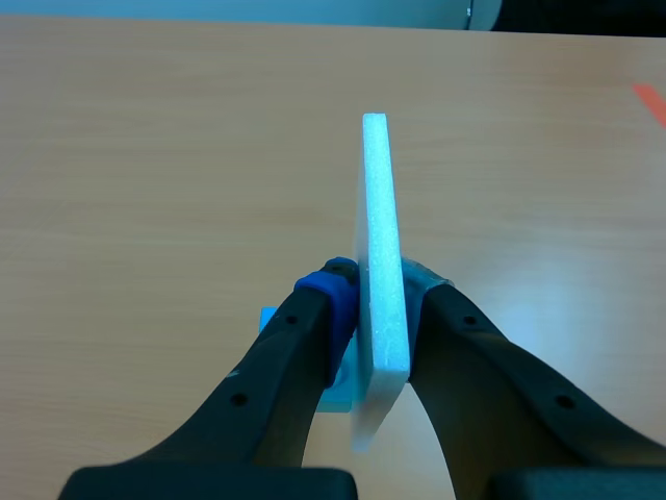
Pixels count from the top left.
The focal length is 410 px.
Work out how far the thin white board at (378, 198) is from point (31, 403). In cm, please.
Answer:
19.2
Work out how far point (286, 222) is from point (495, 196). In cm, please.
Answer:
13.7
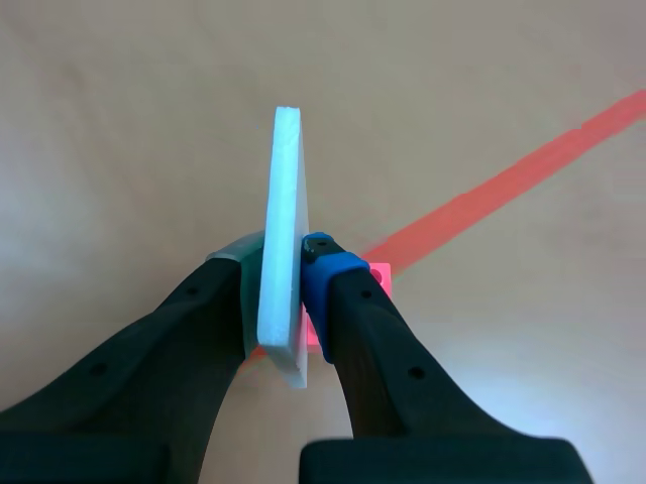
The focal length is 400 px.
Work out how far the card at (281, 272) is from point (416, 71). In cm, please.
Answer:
27.5
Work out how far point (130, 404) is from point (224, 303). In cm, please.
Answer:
3.5
